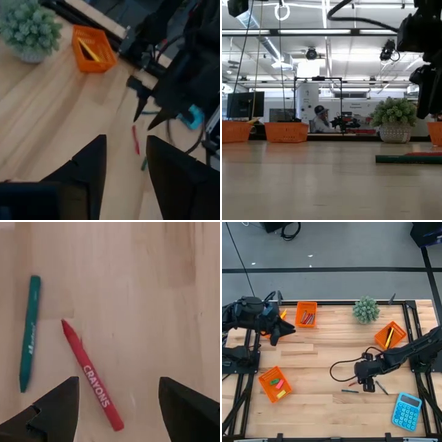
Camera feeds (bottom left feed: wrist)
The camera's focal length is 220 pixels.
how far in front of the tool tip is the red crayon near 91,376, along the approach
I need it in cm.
~4.6 centimetres

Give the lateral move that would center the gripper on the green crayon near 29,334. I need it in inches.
Left: 2.5 inches

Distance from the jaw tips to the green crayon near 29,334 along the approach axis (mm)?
~63 millimetres

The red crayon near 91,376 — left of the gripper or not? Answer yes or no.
Yes

